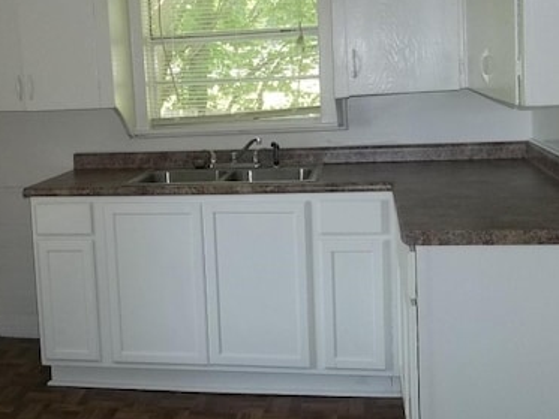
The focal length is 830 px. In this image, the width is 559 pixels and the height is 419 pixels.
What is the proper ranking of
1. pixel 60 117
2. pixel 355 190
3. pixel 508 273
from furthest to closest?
1. pixel 60 117
2. pixel 355 190
3. pixel 508 273

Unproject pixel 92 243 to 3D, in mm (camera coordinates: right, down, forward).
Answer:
(-793, 144, 3482)

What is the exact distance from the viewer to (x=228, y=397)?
351 cm

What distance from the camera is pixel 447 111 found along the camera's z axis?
3792 millimetres

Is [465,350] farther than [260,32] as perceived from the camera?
No

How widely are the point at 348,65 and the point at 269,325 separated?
1.13 meters

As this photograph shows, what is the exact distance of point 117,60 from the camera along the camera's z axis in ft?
12.2

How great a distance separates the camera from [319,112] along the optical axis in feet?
12.5

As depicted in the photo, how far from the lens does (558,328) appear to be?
2346 millimetres

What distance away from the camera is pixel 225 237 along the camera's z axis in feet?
11.1

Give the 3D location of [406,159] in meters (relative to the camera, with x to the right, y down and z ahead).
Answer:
(0.57, -0.23, 3.81)

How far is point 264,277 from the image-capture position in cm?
339

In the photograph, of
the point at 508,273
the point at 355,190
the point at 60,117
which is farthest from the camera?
the point at 60,117

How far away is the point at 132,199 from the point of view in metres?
3.41

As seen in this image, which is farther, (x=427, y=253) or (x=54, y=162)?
(x=54, y=162)

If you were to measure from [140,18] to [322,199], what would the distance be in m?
1.30

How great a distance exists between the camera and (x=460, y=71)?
3.44 metres

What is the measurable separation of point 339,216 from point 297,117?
72 centimetres

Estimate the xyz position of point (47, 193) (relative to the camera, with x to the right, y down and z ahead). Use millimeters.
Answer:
(-980, -65, 3446)

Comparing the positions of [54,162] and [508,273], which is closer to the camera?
[508,273]

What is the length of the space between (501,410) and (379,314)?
3.21 feet

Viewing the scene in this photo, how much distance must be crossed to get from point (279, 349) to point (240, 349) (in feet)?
0.53

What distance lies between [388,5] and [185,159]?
1.20m
